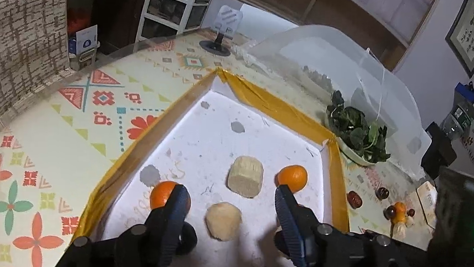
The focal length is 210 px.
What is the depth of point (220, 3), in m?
1.32
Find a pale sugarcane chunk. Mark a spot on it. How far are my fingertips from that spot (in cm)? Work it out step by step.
Where the fingertips would meet: at (231, 189), depth ≈ 13.1 cm
Pale sugarcane chunk: at (246, 175), depth ≈ 19.7 cm
Ahead = object depth − fingertip depth = 19.7 − 13.1 = 6.6 cm
Right of the fingertips ≈ 1.4 cm
Down from the fingertips ≈ 0.4 cm
Distance = √(ahead² + right² + down²) = √(6.6² + 1.4² + 0.4²) = 6.8 cm
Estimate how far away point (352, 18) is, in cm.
113.7
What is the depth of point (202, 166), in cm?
22.0
